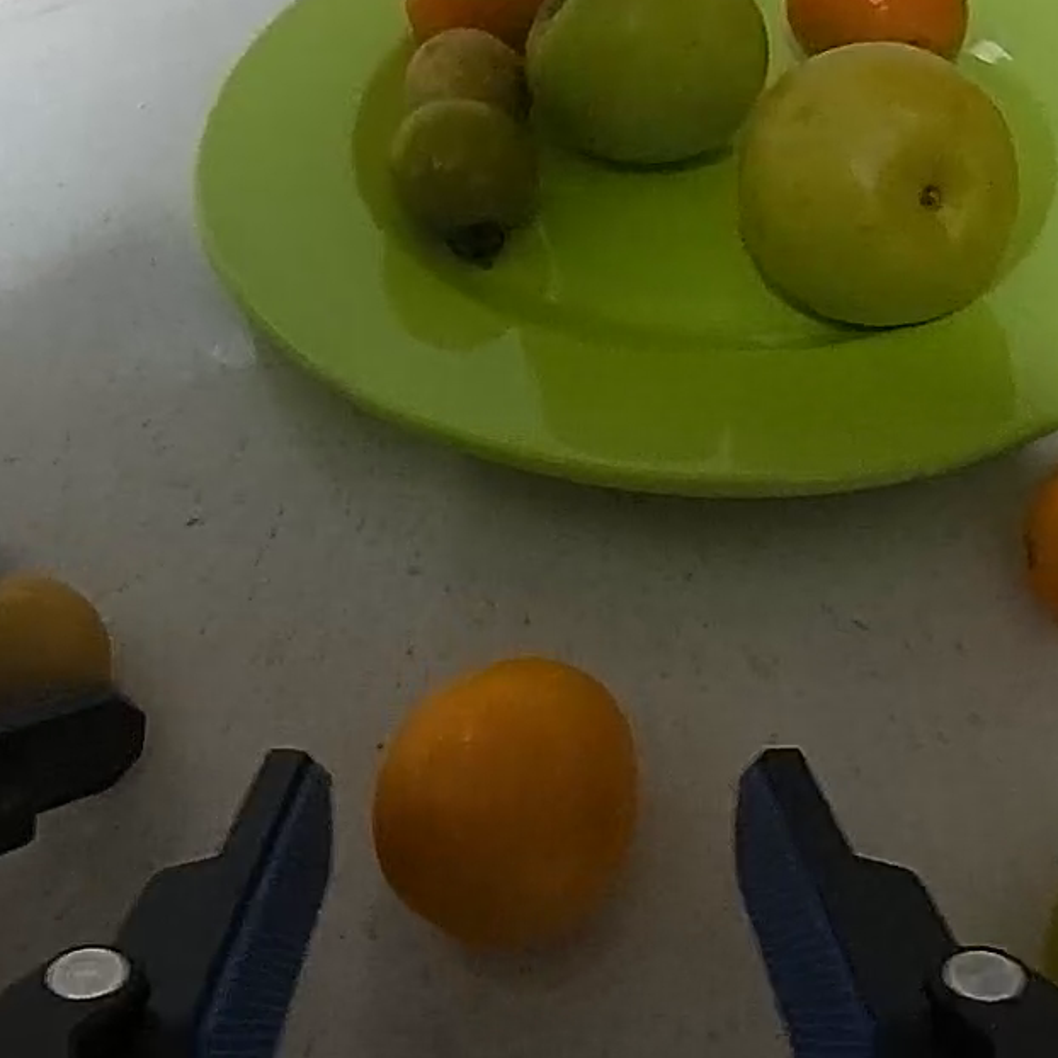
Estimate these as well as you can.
A robot ignoring depth compares the image sizes of the small green fruit at (465, 162) and the orange at (512, 776). Would it overestimate or underestimate the true size of the small green fruit at (465, 162) relative to the orange at (512, 776)?
Underestimate.
Suppose one were moved onto the camera's line of sight to the other, both keeping their distances. Which of the orange at (512, 776) or the small green fruit at (465, 162) would be blocked?
The small green fruit.
